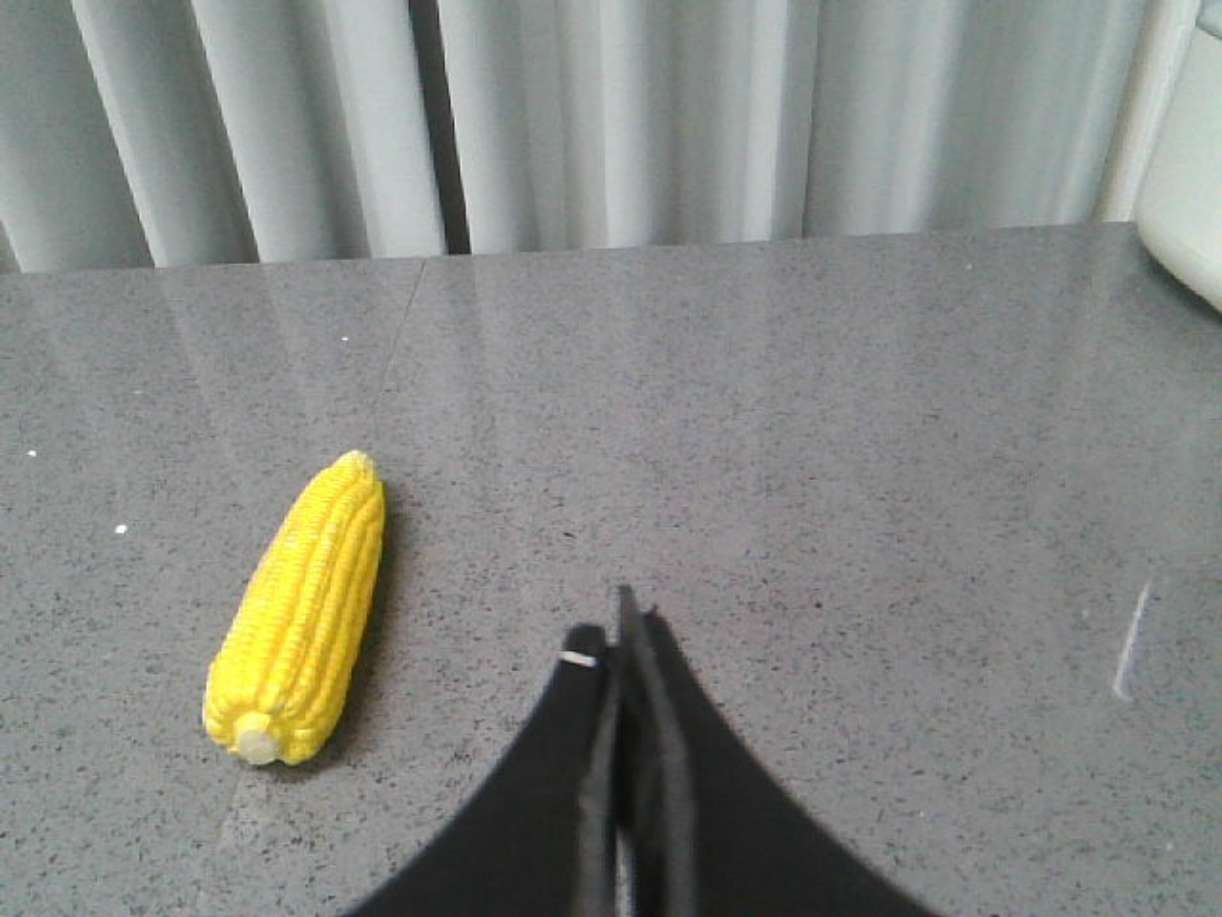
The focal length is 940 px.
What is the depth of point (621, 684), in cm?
9.5
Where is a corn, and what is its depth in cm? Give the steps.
Position in the image: (281, 667)
Opposite edges: (251, 582), (362, 634)
Apparent span = √((362 - 251)² + (634 - 582)²) = 123 px
Real span ≈ 4.9 cm
Depth = focal length × real span / apparent span = 940 × 4.9 / 123 = 37.4 cm
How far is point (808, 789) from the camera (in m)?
0.34
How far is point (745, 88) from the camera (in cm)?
70.8
